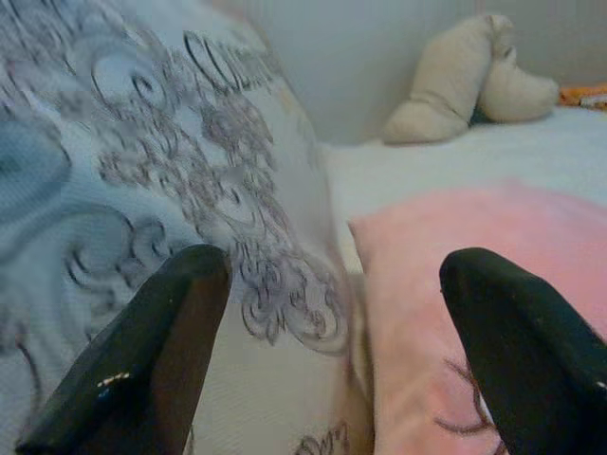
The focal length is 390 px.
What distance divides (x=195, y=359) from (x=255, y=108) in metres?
0.372

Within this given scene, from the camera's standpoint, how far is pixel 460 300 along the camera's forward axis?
3.74 inches

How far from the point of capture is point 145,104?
0.210 meters

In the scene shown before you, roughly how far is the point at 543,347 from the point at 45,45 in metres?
0.211

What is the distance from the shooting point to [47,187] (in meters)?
0.130

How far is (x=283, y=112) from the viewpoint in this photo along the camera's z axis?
0.571 metres

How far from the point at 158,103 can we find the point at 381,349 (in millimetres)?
200

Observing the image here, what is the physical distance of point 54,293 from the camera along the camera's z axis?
115 millimetres

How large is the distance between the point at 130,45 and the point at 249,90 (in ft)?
0.691

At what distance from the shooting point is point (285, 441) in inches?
6.89

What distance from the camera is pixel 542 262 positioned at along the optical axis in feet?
0.868

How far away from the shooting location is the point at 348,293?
1.129 ft

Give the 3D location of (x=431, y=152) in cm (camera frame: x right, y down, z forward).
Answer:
(30.7, -18.3, 92.8)

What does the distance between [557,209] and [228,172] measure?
0.910ft

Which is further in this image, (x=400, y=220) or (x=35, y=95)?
(x=400, y=220)

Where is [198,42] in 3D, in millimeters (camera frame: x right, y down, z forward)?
(-97, -173, 357)

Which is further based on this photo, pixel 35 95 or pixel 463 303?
pixel 35 95

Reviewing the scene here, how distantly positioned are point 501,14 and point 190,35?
3.395 ft

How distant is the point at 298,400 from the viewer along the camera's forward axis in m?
0.199

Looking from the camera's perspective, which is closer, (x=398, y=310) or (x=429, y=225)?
(x=398, y=310)

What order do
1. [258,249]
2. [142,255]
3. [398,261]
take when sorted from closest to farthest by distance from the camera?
[142,255]
[258,249]
[398,261]

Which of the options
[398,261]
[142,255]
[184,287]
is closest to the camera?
[184,287]

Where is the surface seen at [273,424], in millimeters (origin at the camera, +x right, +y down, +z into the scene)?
(-13, 88, 172)
